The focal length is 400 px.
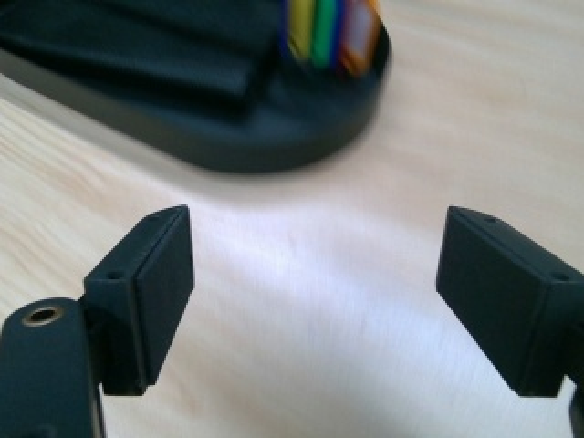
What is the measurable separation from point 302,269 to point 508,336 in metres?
0.110

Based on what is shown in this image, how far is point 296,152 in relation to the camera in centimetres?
19.6

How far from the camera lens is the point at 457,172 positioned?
21.5 centimetres

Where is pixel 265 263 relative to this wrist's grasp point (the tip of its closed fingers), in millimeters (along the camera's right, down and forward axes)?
(-19, 14, 71)

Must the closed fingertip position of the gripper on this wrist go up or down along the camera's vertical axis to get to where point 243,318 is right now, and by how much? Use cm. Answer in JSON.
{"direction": "down", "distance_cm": 3.6}

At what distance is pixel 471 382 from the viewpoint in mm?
157

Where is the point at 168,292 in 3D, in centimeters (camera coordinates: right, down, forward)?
(-2.7, 1.6, 8.6)

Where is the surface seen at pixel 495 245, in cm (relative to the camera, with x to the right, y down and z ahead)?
(4.3, 0.6, 8.4)

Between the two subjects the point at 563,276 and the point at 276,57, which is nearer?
the point at 563,276

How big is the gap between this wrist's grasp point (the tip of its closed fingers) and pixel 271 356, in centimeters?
7.1

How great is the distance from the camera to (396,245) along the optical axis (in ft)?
0.623

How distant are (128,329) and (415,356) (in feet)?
0.417

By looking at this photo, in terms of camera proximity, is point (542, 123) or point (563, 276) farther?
point (542, 123)

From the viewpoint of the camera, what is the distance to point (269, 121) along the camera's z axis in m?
0.230

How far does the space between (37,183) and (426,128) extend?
0.714 feet

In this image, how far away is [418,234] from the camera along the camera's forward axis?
7.61 inches

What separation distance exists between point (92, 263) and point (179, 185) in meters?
0.057

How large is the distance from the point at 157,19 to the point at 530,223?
24.8cm

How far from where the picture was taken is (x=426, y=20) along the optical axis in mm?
293

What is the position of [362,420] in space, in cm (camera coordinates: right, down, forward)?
(2.6, 7.6, 14.9)

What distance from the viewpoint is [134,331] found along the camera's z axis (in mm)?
70

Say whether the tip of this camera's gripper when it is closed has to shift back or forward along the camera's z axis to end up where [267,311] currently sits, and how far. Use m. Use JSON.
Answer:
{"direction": "forward", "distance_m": 0.059}

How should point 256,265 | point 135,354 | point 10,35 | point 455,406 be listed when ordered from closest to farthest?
1. point 135,354
2. point 455,406
3. point 256,265
4. point 10,35

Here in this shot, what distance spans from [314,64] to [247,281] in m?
0.143

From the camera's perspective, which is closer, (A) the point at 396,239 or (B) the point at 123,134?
(A) the point at 396,239

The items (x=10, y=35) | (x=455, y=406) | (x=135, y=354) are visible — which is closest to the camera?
(x=135, y=354)

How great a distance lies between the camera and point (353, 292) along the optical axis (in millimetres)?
176
